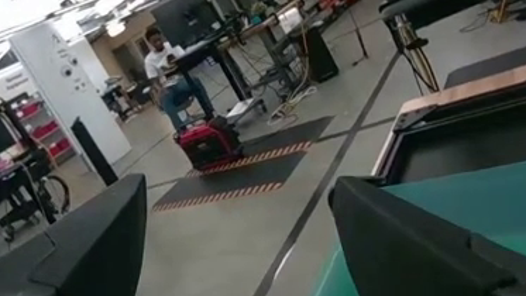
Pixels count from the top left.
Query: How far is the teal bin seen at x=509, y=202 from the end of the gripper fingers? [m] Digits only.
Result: 0.399
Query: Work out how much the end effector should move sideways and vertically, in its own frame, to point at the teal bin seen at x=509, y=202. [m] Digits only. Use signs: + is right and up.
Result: (0.263, -0.156)
